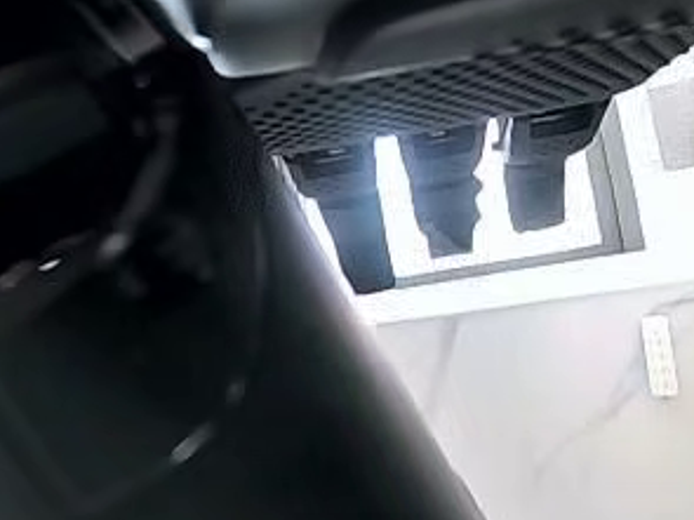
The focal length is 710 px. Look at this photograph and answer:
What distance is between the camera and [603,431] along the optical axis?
5.101 ft

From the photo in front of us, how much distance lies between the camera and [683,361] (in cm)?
152.1

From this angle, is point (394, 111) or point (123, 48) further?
point (394, 111)

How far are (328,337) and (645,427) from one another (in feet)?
5.352

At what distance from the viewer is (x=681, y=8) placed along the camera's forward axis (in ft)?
0.221

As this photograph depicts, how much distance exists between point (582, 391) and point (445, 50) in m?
1.617

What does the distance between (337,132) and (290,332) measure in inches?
1.89

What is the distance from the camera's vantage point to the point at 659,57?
0.086 m

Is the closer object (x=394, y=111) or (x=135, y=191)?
(x=135, y=191)

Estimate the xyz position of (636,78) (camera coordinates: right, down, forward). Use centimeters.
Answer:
(4.1, -2.6, 9.7)

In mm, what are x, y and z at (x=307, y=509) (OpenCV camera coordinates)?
(-3, 22, 67)

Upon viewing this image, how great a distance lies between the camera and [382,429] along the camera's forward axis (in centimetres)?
7.5

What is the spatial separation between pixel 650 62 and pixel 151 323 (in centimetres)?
6.9

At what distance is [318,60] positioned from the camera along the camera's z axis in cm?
6.9

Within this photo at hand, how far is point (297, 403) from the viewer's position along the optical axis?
6.9 cm

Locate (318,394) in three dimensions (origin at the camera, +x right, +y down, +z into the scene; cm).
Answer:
(-0.3, 1.3, 7.0)

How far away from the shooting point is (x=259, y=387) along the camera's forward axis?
66mm

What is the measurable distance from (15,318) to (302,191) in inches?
3.66

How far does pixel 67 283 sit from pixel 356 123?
0.186 feet

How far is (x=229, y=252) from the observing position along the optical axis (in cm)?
6.4
